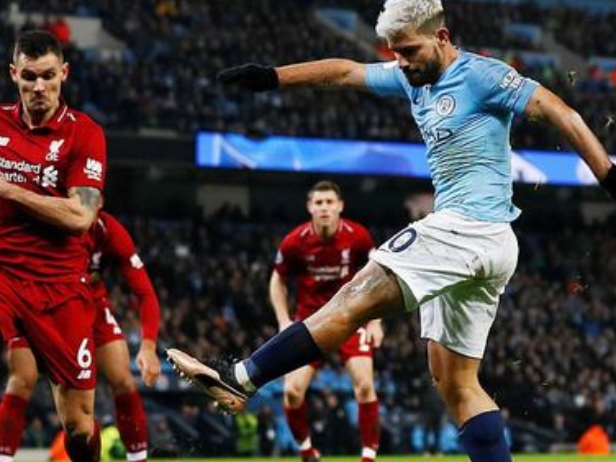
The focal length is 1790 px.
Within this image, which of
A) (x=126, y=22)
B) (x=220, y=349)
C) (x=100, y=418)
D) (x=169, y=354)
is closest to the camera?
(x=169, y=354)

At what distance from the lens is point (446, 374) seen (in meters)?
8.82

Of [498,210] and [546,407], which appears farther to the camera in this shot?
[546,407]

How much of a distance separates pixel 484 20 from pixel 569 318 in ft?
41.1

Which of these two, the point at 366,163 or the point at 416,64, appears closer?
the point at 416,64

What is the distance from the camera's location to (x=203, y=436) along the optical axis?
3098 cm

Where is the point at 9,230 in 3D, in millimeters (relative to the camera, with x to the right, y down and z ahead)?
(-1546, -5, 9215)

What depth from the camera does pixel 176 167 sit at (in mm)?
38405

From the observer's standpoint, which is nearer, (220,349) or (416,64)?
(416,64)

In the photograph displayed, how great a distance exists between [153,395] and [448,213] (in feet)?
83.5

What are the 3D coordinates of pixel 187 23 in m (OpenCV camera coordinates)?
(-3.01, -5.18, 44.75)

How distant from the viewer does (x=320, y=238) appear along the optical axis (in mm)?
16313

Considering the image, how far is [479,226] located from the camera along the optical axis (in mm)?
8529

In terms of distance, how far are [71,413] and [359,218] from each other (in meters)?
37.5

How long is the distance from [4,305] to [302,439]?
7.94m

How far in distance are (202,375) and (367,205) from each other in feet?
129

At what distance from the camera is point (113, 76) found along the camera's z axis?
38.9 m

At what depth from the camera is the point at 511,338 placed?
39675mm

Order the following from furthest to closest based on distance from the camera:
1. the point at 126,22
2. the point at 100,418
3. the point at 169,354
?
1. the point at 126,22
2. the point at 100,418
3. the point at 169,354

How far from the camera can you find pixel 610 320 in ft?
141

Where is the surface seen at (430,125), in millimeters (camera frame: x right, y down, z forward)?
(589, -511, 8690)

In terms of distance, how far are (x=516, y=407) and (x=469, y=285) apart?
27.4 m

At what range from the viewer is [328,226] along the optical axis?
16.1m
